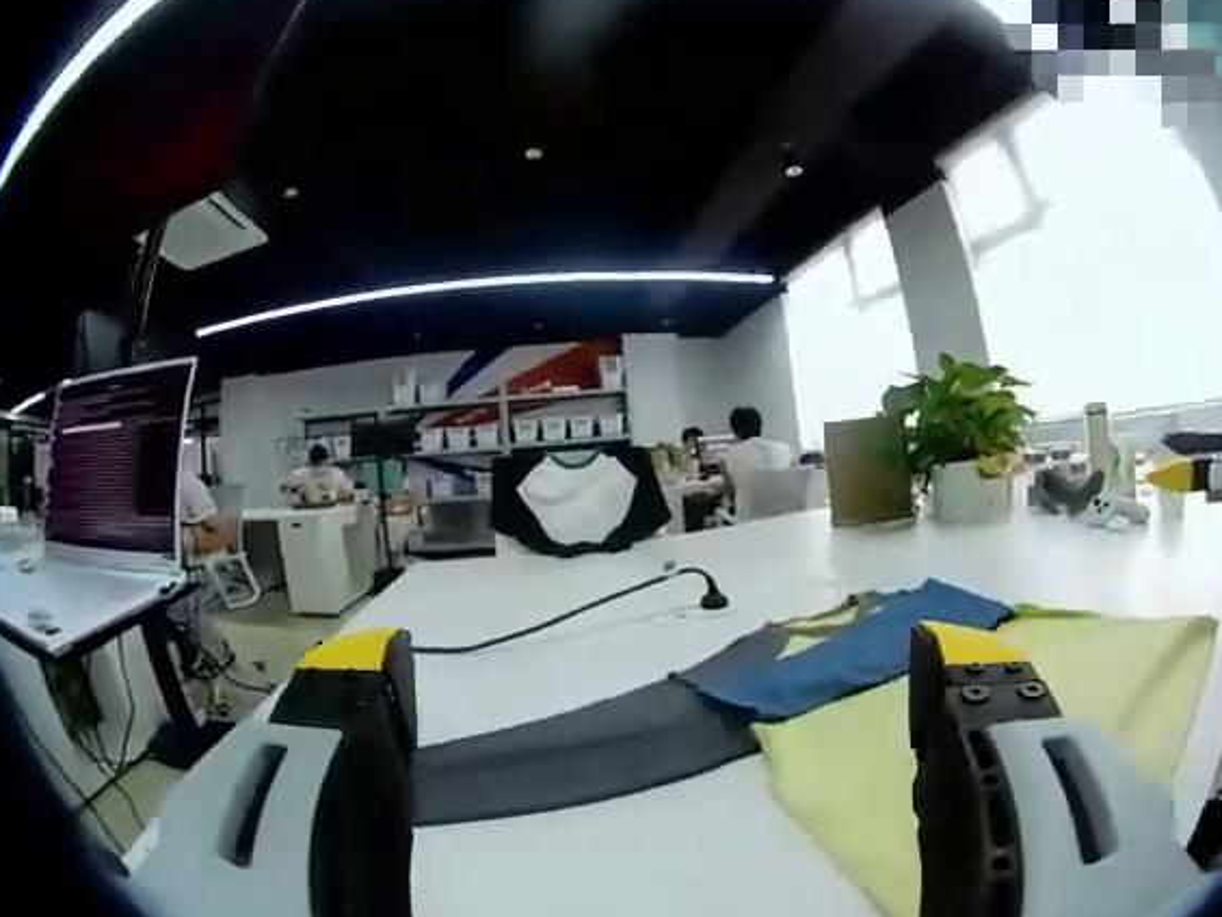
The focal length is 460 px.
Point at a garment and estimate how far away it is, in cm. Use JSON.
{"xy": [600, 502], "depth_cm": 120.5}
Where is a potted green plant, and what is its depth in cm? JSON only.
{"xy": [965, 416], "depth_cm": 81.4}
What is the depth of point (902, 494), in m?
0.985
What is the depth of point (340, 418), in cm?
464.5
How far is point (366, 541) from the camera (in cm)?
323.7
